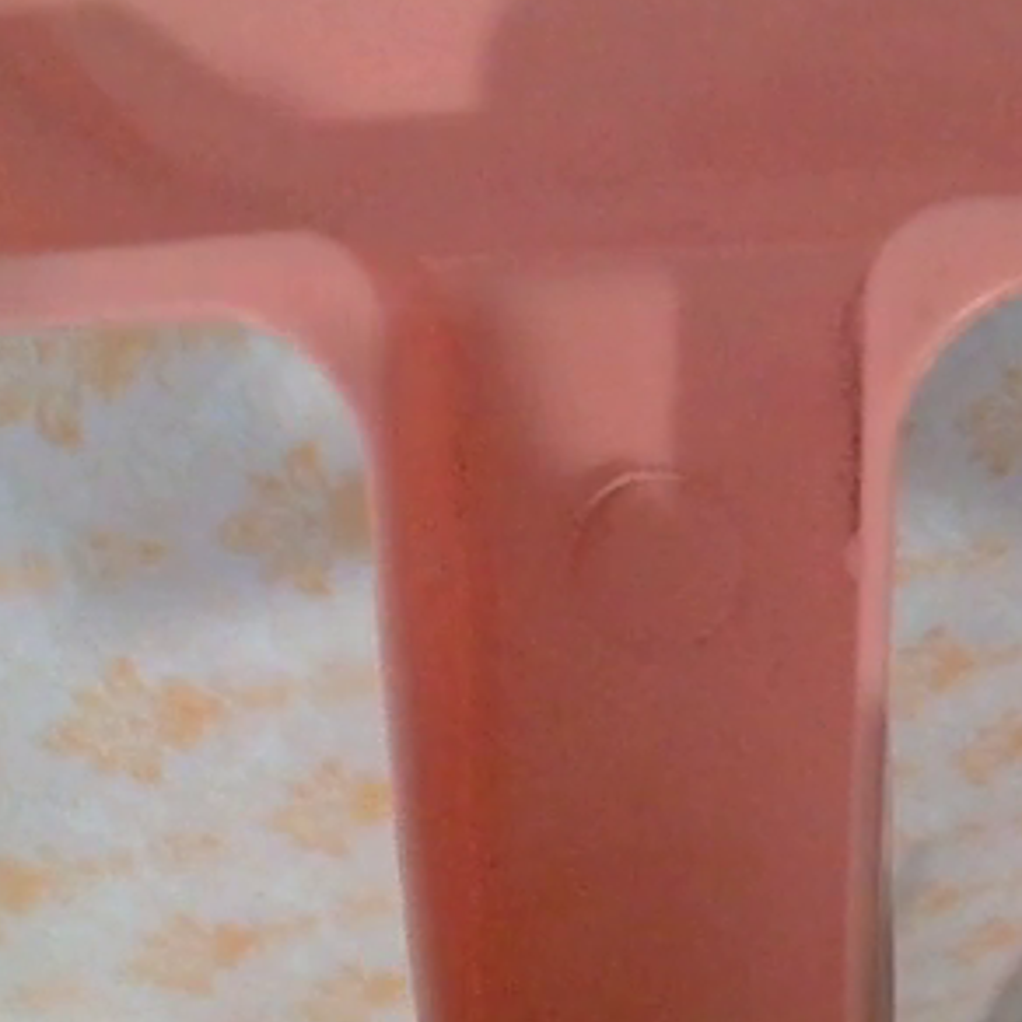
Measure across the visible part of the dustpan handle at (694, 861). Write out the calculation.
Actual span ≈ 2.4 cm
Edge pixels: (412, 885), (876, 847)
Span in the image = √((876 - 412)² + (885 - 847)²) = 466 px
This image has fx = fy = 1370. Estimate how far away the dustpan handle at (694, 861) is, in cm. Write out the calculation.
Distance = focal length × actual span / span in the image = 1370 × 2.4 / 466 = 7.1 cm
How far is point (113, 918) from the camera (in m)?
0.49
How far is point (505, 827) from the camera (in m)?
0.07
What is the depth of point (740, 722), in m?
0.07
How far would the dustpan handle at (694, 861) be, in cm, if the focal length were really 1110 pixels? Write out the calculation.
Distance = focal length × actual span / span in the image = 1110 × 2.4 / 466 = 5.7 cm
